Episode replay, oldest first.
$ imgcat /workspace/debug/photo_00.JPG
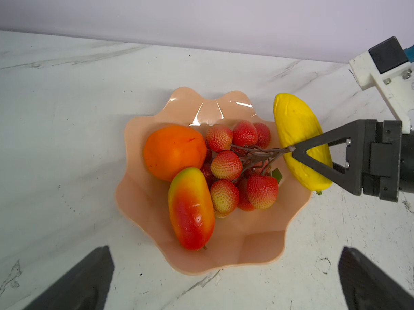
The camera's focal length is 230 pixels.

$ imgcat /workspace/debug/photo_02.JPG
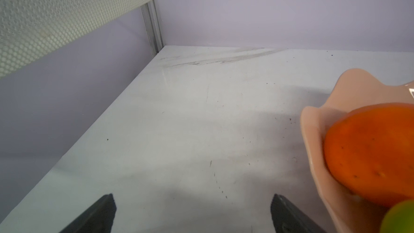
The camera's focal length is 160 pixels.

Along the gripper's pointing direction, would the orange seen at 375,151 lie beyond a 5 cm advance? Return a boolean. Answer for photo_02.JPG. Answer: False
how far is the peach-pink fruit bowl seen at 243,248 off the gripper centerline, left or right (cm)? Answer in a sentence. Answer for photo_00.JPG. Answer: Measured sideways from the fingers, the position of the peach-pink fruit bowl seen at 243,248 is 1.9 cm right.
